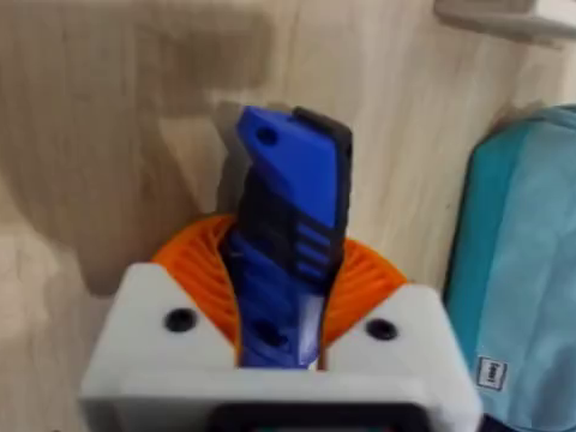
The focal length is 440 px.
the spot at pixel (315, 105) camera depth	8 inches
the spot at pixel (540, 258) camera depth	11 inches
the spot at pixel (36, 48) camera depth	5 inches
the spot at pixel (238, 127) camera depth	7 inches
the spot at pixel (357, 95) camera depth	8 inches
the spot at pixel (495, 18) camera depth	8 inches
